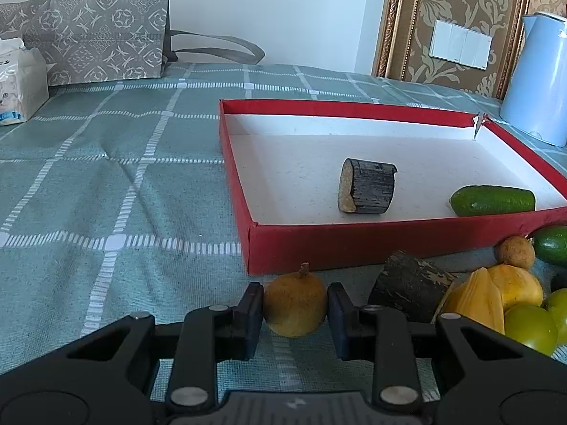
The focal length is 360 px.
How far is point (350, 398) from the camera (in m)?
0.061
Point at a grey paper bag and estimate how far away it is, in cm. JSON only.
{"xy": [84, 36], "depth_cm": 39.0}
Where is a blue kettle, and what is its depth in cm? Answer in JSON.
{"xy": [554, 79], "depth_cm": 47.9}
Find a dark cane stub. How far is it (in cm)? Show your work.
Location: (368, 194)
Endpoints: (362, 214), (370, 161)
Size in the image = √((370 - 362)² + (214 - 161)²) = 54 px
Physical size ≈ 3.5 cm
Depth = focal length · physical size / size in the image = 360 · 3.5 / 54 = 23.3 cm
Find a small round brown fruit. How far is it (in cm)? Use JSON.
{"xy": [295, 303], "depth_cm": 13.5}
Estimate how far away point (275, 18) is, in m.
0.712
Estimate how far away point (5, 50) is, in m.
0.274
